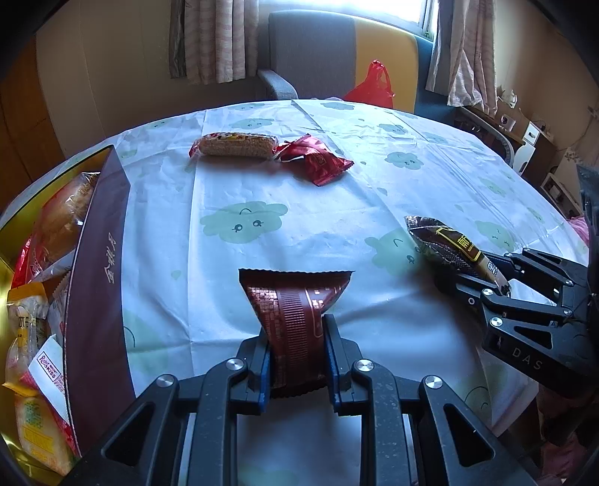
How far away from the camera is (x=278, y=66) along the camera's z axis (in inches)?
27.89

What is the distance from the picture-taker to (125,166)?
222 millimetres

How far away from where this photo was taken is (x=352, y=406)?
0.210ft

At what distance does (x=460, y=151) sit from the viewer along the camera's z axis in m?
0.330

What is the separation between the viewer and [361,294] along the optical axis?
0.139 m

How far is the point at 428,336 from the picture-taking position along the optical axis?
0.122m

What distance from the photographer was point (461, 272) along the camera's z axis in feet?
0.424

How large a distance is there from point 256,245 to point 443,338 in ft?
0.463

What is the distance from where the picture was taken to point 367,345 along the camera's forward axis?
11.8 cm

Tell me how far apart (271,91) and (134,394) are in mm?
717

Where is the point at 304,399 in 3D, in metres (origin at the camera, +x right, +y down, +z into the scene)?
(0.004, 0.068, 0.099)

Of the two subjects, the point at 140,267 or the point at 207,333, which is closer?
the point at 207,333

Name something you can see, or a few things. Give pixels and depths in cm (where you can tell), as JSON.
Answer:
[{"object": "maroon snack box", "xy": [97, 284]}, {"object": "dark red snack packet", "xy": [296, 303], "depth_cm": 9.4}, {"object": "wrapped cracker bar", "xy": [234, 145], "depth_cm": 21.5}, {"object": "red plastic bag", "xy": [371, 82], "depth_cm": 54.7}]

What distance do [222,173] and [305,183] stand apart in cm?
8.3

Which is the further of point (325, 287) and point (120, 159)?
point (120, 159)

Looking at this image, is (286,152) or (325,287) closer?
(325,287)

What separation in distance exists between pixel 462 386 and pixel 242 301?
149 mm

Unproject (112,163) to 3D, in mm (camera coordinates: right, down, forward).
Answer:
(-169, -89, 145)
